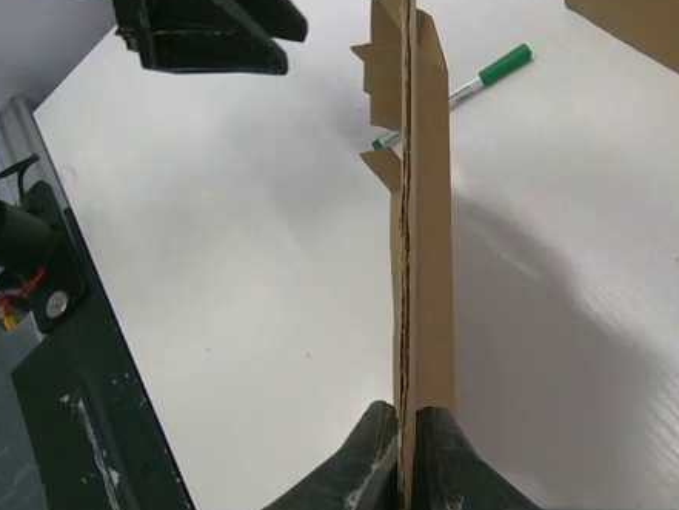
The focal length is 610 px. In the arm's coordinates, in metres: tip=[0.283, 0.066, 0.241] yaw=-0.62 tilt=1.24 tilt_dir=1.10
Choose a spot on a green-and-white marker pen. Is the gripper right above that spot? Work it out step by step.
Green-and-white marker pen: at (521, 54)
Where the gripper would land: (579, 497)
Offset right in the image ~ -0.014 m
Offset up in the image ~ 0.324 m
Image right, in the arm's axes = (cos(yaw), sin(yaw)) = (cos(-0.62), sin(-0.62)) = (0.814, -0.581)
Image up, in the arm's axes = (-sin(yaw), cos(yaw)) = (0.581, 0.814)
Move = offset right * image right + offset up * image up = -0.014 * (0.814, -0.581) + 0.324 * (0.581, 0.814) = (0.177, 0.272) m
New position = tip + move = (0.283, 0.066) + (0.177, 0.272) = (0.460, 0.338) m
Length of the move = sqrt(0.177**2 + 0.272**2) = 0.325 m
Lined up (within 0.02 m)? 0.325 >= 0.02, so no
